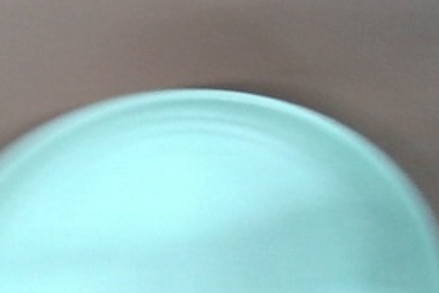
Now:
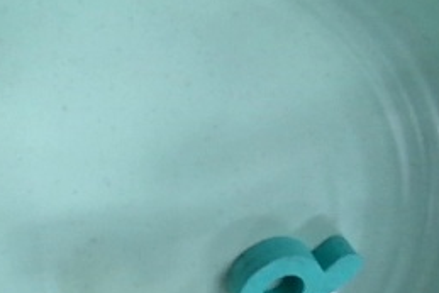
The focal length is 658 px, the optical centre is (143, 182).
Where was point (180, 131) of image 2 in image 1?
[237, 234]
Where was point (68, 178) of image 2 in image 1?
[170, 257]
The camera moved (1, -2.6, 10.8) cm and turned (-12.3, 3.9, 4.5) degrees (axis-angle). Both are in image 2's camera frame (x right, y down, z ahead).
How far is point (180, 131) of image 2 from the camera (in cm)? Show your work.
In image 1: (237, 234)
Lens distortion: small
With the camera's turn undone = (237, 234) rotated by (12.3, -3.9, -4.5) degrees = (190, 87)
Disparity in y = 87 - 131 = -44 px
Pixels from centre = 87 - 182 = -95 px
Depth = (focal length * move down - pixels from centre * move ahead) / disparity = (658 * (-2.6) - (-95) * 10.8) / (-44) = (-1710.8 - (-1026)) / (-44) = -684.8 / (-44) = 15.6 cm
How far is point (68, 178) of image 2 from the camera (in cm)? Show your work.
In image 1: (170, 257)
Lens distortion: small
With the camera's turn undone = (170, 257) rotated by (12.3, -3.9, -4.5) degrees = (125, 115)
Disparity in y = 115 - 178 = -63 px
Pixels from centre = 115 - 182 = -67 px
Depth = (focal length * move down - pixels from centre * move ahead) / disparity = (658 * (-2.6) - (-67) * 10.8) / (-63) = (-1710.8 - (-723.6)) / (-63) = -987.2 / (-63) = 15.7 cm
